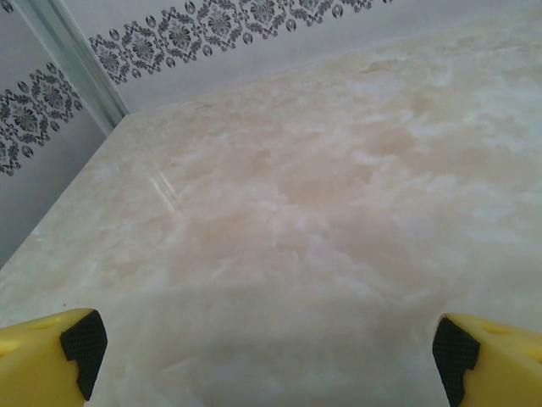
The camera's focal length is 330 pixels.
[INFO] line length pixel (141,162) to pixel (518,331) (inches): 14.3
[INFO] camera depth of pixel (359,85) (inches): 13.5
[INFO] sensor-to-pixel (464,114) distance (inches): 10.1
